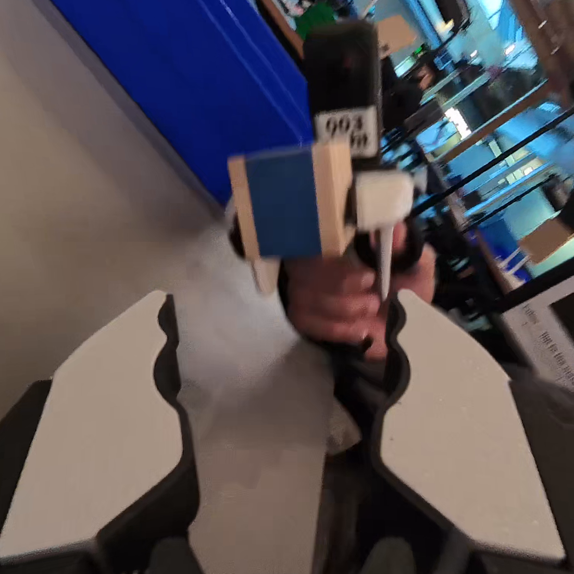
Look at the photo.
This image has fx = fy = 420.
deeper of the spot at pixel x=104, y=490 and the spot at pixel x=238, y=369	The spot at pixel x=238, y=369
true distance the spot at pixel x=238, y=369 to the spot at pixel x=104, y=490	237 millimetres
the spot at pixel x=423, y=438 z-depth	74 millimetres
